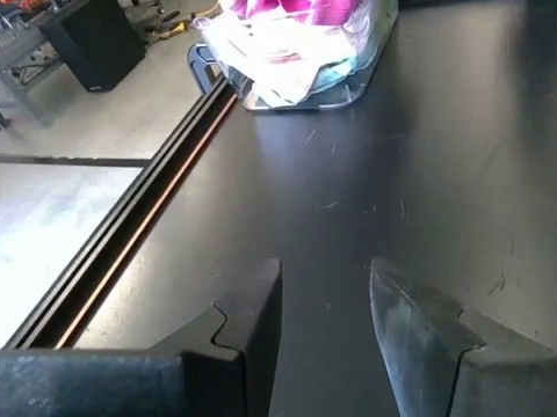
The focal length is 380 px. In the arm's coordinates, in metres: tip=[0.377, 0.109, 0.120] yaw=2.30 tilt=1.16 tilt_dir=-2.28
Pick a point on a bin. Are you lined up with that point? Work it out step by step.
Bin: at (354, 72)
Spot straight below the gripper: (391, 415)
Offset right in the picture ≈ 0.024 m, after correcting for the viewing angle (in raw pixels, the point is left of the landing spot)
Offset up in the picture ≈ 0.310 m
Picture right, in the arm's axes = (cos(yaw), sin(yaw)) = (cos(2.30), sin(2.30)) = (-0.666, 0.746)
Picture up, in the arm's axes = (-sin(yaw), cos(yaw)) = (-0.746, -0.666)
Move = offset right × picture right + offset up × picture up = 0.024 × (-0.666, 0.746) + 0.310 × (-0.746, -0.666) = (-0.247, -0.189) m
Goal = tip + move = (0.377, 0.109) + (-0.247, -0.189) = (0.130, -0.080) m
Length of the move = √((-0.247)² + (-0.189)²) = 0.311 m
Lined up (within 0.02 m)? 0.311 ≥ 0.02, so no
